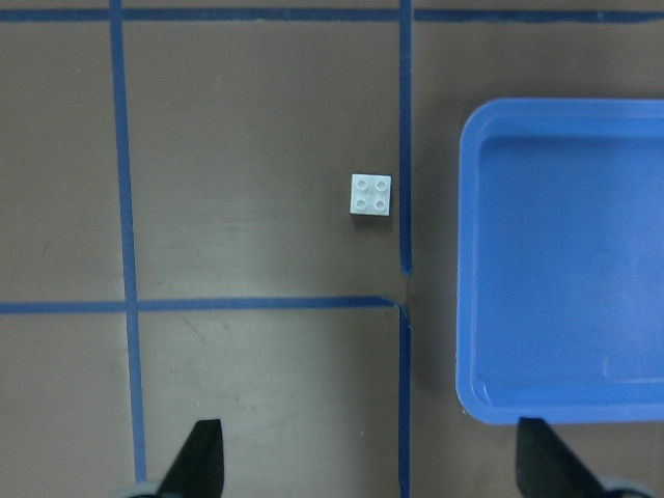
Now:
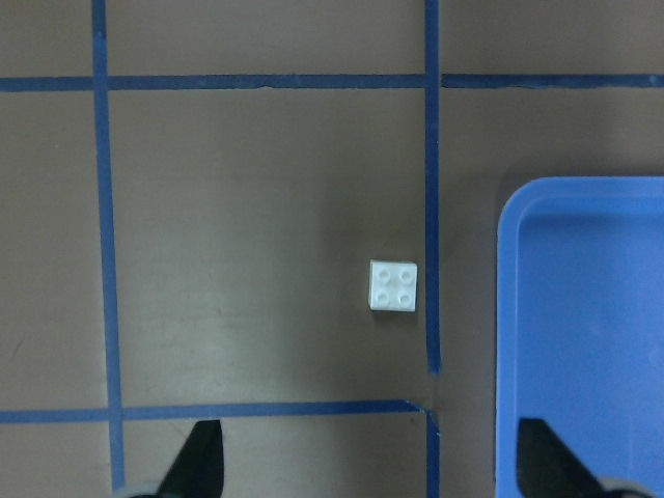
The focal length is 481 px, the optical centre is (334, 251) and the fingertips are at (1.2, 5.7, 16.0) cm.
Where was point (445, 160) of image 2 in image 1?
[417, 86]
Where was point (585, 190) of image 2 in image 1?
[536, 111]
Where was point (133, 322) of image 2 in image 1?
[146, 225]
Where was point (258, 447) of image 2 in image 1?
[255, 336]
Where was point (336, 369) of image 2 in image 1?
[322, 268]
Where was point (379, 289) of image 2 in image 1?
[358, 197]
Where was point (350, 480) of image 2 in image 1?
[333, 367]
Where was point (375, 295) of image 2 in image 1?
[354, 201]
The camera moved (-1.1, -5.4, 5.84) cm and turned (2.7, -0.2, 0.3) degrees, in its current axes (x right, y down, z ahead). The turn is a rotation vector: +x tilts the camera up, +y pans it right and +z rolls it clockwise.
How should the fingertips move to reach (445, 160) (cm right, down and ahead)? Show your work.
Same point in image 1: (417, 86)
Lens distortion: small
With the camera's turn undone = (417, 86) rotated by (-2.7, 0.2, -0.3) degrees = (417, 110)
Parallax in y = 110 − 160 = -50 px
Pixels from centre = 110 − 251 = -141 px
Depth = (focal length × move down − pixels from centre × move ahead) ÷ parallax = (481 × (-5.4) − (-141) × 5.84) ÷ (-50) = (-2597.4 − (-823.44)) ÷ (-50) = -1773.96 ÷ (-50) = 35.5 cm
Right of the camera = (x − centre x) × depth ÷ focal length = (445 − 334) × 35.5 ÷ 481 = 8.2 cm
Down from the camera = (y − centre y) × depth ÷ focal length = (160 − 251) × 35.5 ÷ 481 = -6.7 cm
Offset = (right, down, depth) − fingertips = (8.2, -6.7, 35.5) − (1.2, 5.7, 16.0) = (7.0, -12.4, 19.5) cm
Between the fingers? no
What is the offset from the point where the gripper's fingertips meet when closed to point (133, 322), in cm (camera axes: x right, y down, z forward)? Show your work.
Same point in image 1: (146, 225)
Lens distortion: small
With the camera's turn undone = (146, 225) rotated by (-2.7, 0.2, -0.3) degrees = (148, 249)
Parallax in y = 249 − 322 = -73 px
Pixels from centre = 249 − 251 = -2 px
Depth = (focal length × move down − pixels from centre × move ahead) ÷ parallax = (481 × (-5.4) − (-2) × 5.84) ÷ (-73) = (-2597.4 − (-11.68)) ÷ (-73) = -2585.72 ÷ (-73) = 35.4 cm
Right of the camera = (x − centre x) × depth ÷ focal length = (133 − 334) × 35.4 ÷ 481 = -14.8 cm
Down from the camera = (y − centre y) × depth ÷ focal length = (322 − 251) × 35.4 ÷ 481 = 5.2 cm
Offset = (right, down, depth) − fingertips = (-14.8, 5.2, 35.4) − (1.2, 5.7, 16.0) = (-16.0, -0.5, 19.4) cm
Between the fingers? no
